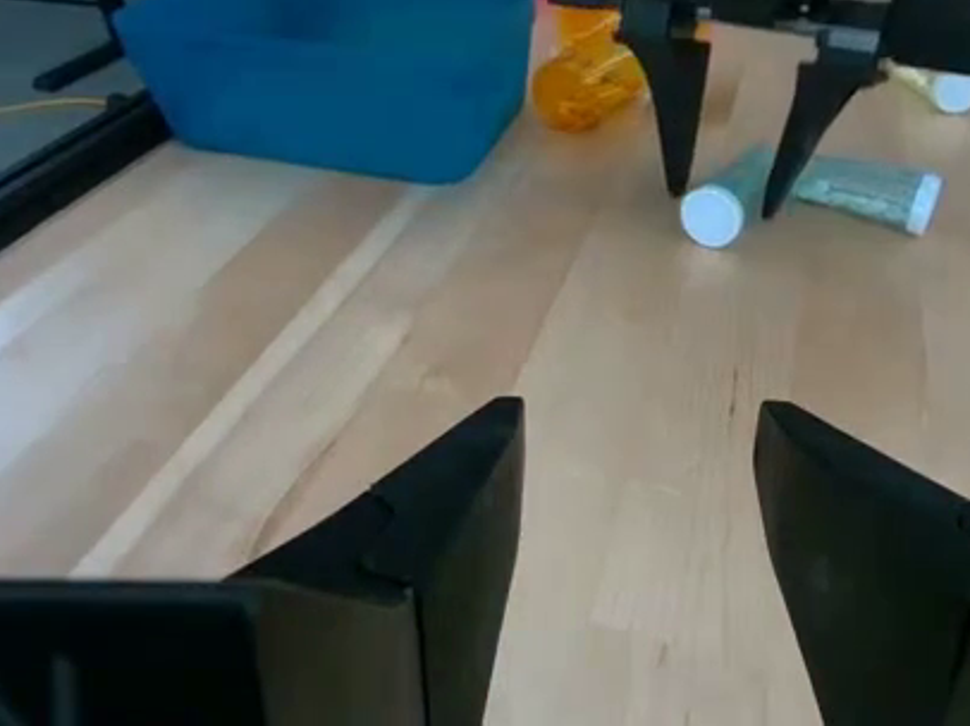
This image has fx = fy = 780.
The axial distance from the jaws to the blue bin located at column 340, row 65 is twenty-six centimetres.
The horizontal offset in the image from the tool tip to the blue bin is eleven centimetres left.
In the gripper's frame, the blue bin sits relative to its pointing line, up or down, at four centimetres up.
